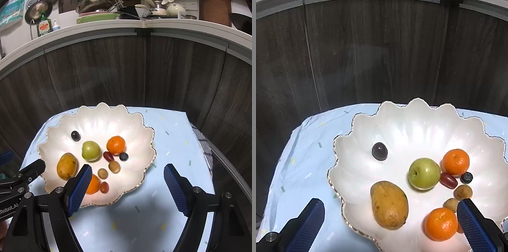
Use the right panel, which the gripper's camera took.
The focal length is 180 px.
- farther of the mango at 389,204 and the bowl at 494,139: bowl
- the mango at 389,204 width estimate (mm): 47
